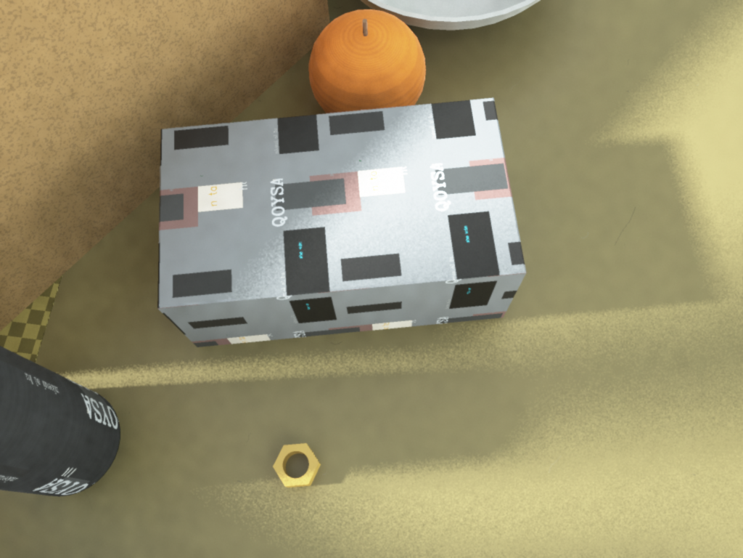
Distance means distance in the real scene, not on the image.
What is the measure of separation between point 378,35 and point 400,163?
8.2 cm

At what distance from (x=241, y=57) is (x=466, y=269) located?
0.181 metres

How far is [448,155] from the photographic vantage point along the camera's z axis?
1.052 feet

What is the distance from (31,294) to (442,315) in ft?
0.721

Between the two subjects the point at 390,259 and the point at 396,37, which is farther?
the point at 396,37

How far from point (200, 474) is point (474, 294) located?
16.1 centimetres

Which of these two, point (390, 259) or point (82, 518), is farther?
point (82, 518)

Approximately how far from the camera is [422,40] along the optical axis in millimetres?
427

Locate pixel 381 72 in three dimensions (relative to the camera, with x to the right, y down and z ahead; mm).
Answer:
(5, -107, 354)

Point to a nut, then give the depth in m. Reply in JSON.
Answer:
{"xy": [284, 458], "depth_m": 0.330}

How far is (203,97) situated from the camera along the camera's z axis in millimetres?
374

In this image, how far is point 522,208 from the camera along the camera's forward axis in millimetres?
385

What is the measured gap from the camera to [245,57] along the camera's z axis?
0.380m

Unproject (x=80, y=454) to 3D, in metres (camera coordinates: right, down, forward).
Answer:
(-0.129, 0.077, 0.302)

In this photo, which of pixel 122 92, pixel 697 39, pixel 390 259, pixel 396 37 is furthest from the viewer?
pixel 697 39

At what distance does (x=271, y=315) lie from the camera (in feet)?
1.059

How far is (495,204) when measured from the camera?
311 mm

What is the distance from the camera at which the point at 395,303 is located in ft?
1.059
